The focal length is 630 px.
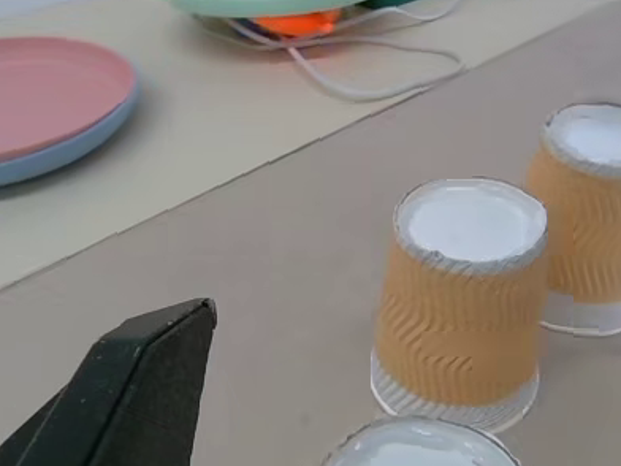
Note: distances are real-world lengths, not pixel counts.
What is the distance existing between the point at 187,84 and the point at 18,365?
0.273m

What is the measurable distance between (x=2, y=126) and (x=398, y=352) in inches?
13.49

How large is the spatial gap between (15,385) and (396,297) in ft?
0.571

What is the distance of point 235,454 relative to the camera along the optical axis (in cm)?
23.9

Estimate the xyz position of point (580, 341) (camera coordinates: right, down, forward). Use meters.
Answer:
(0.121, 0.048, 0.267)

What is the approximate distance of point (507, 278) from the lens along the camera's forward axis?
198 mm

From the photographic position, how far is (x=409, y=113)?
0.436 m

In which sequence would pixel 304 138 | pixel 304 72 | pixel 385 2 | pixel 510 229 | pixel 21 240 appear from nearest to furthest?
pixel 510 229 → pixel 21 240 → pixel 304 138 → pixel 304 72 → pixel 385 2

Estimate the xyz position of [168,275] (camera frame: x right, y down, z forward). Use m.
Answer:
(-0.071, 0.022, 0.326)

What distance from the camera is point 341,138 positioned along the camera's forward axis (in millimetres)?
416

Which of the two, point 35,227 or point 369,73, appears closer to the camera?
point 35,227

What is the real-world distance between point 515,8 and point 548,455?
46.6 cm

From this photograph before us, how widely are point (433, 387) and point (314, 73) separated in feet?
1.041

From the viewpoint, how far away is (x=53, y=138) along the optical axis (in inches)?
15.44

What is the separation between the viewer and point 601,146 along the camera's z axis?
23.8 centimetres

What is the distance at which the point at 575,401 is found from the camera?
24.2 cm

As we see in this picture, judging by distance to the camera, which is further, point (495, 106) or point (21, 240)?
point (495, 106)

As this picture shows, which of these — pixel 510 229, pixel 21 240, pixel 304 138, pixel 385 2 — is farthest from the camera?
pixel 385 2

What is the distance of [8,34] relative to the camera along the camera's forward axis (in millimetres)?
603

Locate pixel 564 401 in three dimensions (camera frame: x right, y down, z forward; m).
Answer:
(0.104, 0.069, 0.243)

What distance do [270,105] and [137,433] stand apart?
40.6 cm

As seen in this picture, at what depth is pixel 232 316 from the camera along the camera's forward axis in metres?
0.298

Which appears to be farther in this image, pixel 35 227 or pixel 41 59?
pixel 41 59
